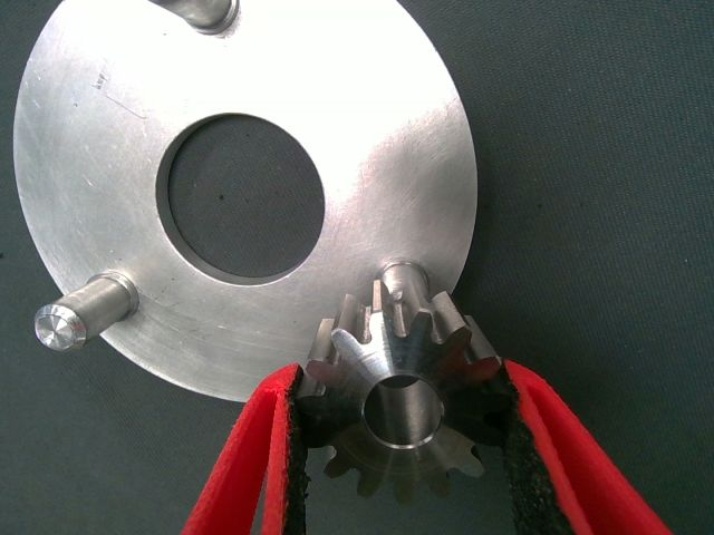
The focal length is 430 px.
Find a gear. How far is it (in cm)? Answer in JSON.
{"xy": [399, 392], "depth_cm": 9.2}
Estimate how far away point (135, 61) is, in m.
0.11
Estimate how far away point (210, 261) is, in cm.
13.4
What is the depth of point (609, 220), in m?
0.12
